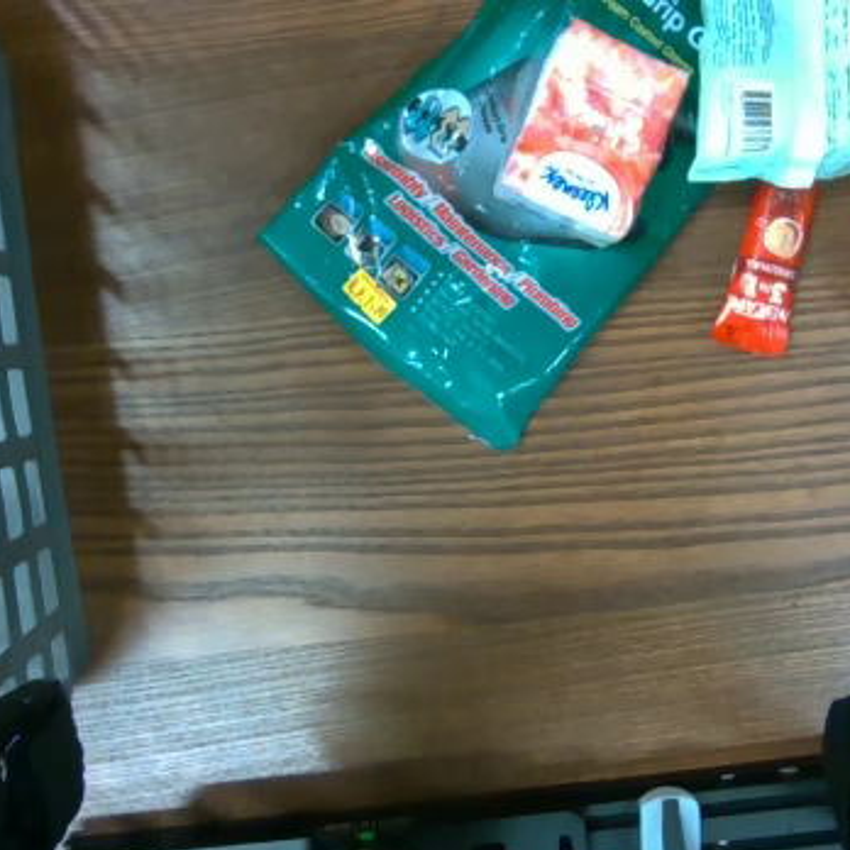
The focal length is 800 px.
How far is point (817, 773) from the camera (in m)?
0.374
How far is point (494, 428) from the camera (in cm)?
35.1
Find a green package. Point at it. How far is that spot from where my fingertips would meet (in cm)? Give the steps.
Where the fingertips would meet: at (455, 722), depth ~ 9.5 cm
Green package: at (487, 218), depth ~ 32.7 cm
Forward = object depth - fingertip depth = 32.7 - 9.5 = 23.2 cm
Right of the fingertips ~ 1.1 cm
Down from the fingertips ~ -12.6 cm
Straight-line distance = sqrt(forward**2 + right**2 + down**2) = sqrt(23.2**2 + 1.1**2 + (-12.6)**2) = 26.4 cm
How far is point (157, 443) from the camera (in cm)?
36.2
